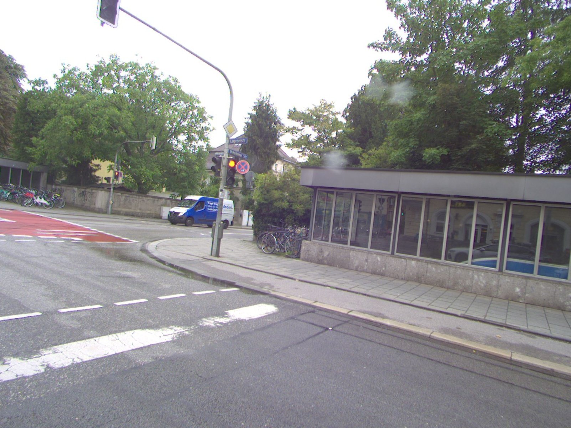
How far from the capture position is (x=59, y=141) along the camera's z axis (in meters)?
26.9

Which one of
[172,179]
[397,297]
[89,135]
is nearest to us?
[397,297]

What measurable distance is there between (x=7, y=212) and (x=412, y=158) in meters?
21.0

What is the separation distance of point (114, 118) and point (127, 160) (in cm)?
703

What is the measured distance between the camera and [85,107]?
81.4 ft

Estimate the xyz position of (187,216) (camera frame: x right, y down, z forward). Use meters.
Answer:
(-7.33, 0.18, 27.02)

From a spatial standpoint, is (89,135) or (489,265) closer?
(489,265)

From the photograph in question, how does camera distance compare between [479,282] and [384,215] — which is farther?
[384,215]

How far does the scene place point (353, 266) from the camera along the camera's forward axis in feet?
35.6

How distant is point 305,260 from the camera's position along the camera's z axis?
38.8ft

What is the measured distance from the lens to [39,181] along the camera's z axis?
108ft

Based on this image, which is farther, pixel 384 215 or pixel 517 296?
pixel 384 215

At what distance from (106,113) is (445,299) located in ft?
89.0

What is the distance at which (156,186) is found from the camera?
32.2m

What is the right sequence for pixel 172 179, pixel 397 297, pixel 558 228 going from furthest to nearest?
1. pixel 172 179
2. pixel 558 228
3. pixel 397 297

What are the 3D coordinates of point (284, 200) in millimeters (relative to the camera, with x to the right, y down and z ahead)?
(-30, -612, 17499)

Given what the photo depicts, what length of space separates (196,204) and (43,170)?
14.3 metres

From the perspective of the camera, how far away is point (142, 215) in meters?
31.0

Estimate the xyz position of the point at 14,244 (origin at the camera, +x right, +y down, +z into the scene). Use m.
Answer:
(-6.87, 0.76, 9.44)

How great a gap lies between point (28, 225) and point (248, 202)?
3283 cm

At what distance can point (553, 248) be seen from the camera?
11026mm

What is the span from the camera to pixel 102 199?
28.2 meters

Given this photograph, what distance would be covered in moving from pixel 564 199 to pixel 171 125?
2971 centimetres
